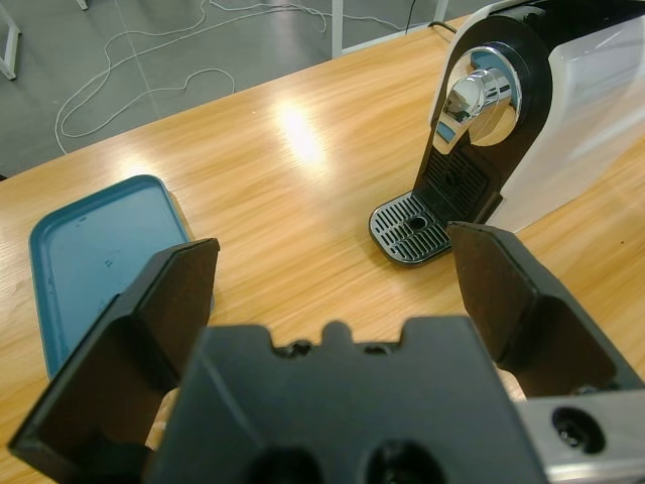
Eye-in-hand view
From the viewpoint of this photo, pixel column 434, row 149 is twenty-eight centimetres away.
The front-to-back separation from the drip plate at column 412, row 228 back to pixel column 90, row 86 is one hundred thirty-seven centimetres.
Of pixel column 249, row 129 and pixel column 241, row 209, the camera is closer to pixel column 241, row 209.
The distance between the lens and pixel column 340, row 254 is thirty-five centimetres.
Pixel column 138, row 254 lies at roughly thirty-five centimetres from the camera.
Going straight from pixel column 340, row 254 to the drip plate at column 412, row 228 covers nine centimetres.
Seen from the camera, pixel column 327, row 137 lies at a depth of forty-three centimetres.
